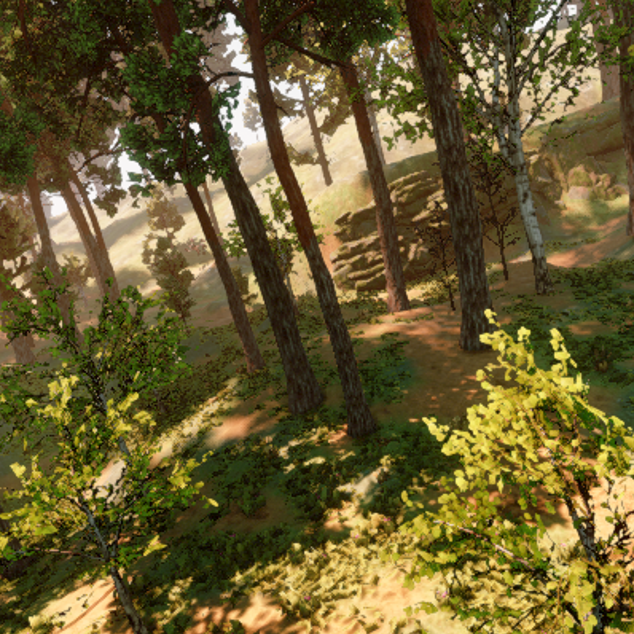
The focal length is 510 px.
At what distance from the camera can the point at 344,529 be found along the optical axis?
11461mm

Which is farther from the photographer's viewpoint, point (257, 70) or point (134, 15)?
point (134, 15)

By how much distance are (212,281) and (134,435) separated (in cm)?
2643

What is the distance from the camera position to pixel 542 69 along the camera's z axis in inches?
857

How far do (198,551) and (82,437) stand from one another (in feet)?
19.1

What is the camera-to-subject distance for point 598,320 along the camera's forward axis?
19456 millimetres

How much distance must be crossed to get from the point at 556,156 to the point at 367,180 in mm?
14727

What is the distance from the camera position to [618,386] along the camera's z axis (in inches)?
565

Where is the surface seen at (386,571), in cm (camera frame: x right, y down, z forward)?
(139, 511, 985)

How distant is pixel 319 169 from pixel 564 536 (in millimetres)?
61197

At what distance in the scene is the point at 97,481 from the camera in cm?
2025

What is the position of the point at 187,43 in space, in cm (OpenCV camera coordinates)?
(-331, -690, 1357)

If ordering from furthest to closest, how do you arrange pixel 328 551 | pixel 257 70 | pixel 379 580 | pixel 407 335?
pixel 407 335 → pixel 257 70 → pixel 328 551 → pixel 379 580

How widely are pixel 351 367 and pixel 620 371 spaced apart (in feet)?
26.6

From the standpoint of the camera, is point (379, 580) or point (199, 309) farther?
point (199, 309)

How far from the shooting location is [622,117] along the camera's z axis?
27.6 meters

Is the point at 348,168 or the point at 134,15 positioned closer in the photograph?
the point at 134,15

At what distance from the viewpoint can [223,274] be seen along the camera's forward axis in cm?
2238

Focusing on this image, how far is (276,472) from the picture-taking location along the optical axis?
14.9 metres

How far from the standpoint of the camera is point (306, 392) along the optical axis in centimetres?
1789

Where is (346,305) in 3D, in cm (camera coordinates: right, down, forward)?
(182, -63, 3164)

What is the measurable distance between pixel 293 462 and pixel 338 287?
23967mm

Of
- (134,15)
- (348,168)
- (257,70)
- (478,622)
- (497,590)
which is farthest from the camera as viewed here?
(348,168)
